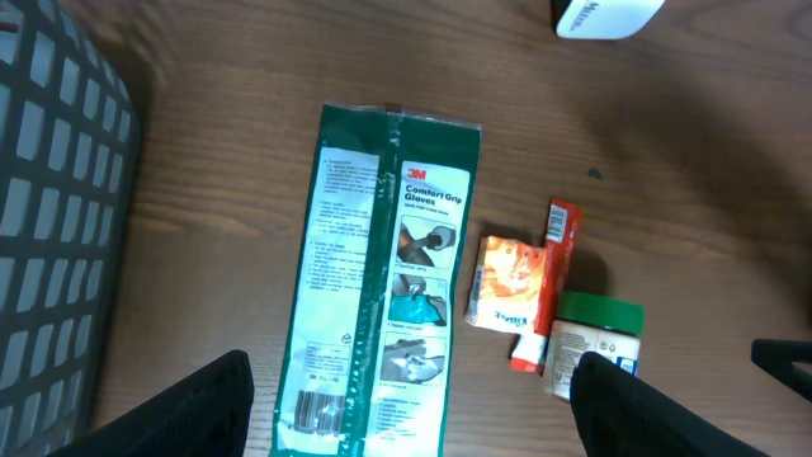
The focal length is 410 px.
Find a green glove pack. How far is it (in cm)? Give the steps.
Pixel: (362, 397)
Edge pixels: (297, 278), (453, 297)
Size in the image = sqrt((453 - 297)^2 + (297 - 278)^2) = 157 px
Actual size: about 12.9 cm
Depth = focal length * actual size / size in the image = 410 * 12.9 / 157 = 33.7 cm
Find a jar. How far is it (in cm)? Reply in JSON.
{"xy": [599, 321], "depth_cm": 30.8}
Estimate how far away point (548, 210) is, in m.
0.379
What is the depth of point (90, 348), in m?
0.278
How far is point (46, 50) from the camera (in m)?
0.194
